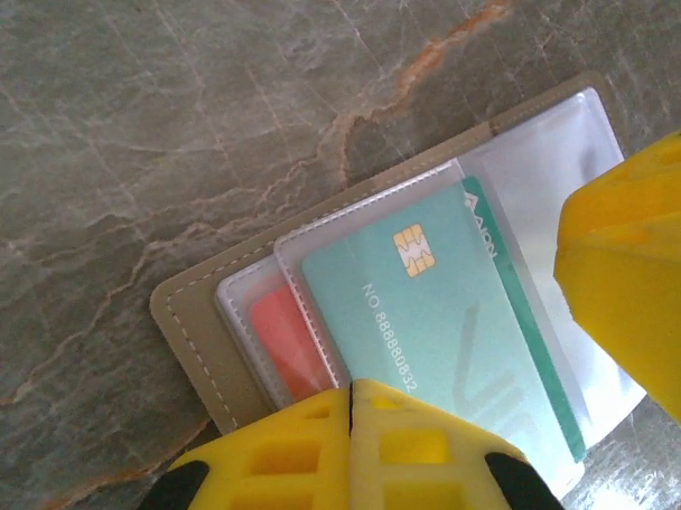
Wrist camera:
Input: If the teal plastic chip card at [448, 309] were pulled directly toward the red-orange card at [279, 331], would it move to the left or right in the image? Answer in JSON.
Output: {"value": "left"}
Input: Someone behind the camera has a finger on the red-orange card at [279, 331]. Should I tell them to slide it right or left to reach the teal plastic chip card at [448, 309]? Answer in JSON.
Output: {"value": "right"}
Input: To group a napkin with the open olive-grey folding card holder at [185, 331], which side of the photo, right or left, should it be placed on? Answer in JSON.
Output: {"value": "left"}
